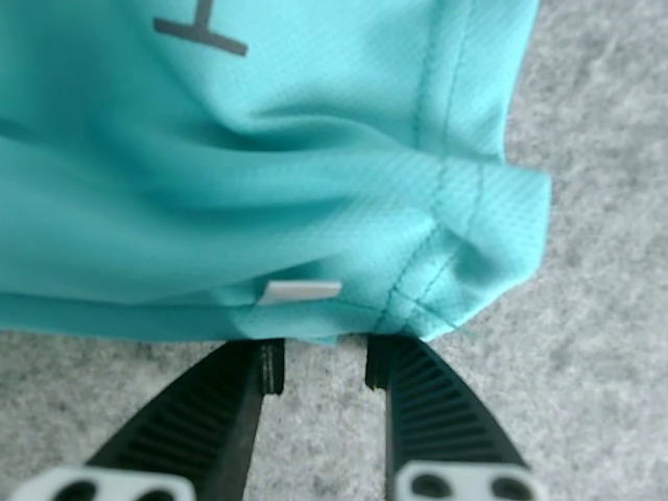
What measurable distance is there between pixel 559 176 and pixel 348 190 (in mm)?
54

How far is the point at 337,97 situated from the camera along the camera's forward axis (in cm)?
11.3

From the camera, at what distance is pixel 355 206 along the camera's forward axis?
110mm

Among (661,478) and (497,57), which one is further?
(661,478)

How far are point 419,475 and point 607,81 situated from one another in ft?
0.33

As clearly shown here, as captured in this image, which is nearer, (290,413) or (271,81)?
(271,81)

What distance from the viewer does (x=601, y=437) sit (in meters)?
0.13

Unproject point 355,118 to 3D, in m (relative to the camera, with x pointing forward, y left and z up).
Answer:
(0.114, -0.007, 0.031)

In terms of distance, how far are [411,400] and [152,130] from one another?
0.283 ft

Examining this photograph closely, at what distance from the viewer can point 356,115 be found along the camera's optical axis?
0.11 metres

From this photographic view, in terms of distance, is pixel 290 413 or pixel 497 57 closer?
pixel 497 57

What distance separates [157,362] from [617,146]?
133mm

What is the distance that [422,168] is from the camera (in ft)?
0.35

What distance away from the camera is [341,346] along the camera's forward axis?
0.13m

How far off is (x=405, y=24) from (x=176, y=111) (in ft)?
0.19

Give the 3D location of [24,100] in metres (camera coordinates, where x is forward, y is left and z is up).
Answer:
(0.118, 0.075, 0.036)

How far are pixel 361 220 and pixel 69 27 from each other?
8.3cm

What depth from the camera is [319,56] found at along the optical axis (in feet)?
0.36

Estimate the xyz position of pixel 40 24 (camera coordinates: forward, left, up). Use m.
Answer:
(0.113, 0.069, 0.053)

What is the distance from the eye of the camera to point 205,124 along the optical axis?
0.12 m

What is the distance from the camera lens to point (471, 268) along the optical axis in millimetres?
113
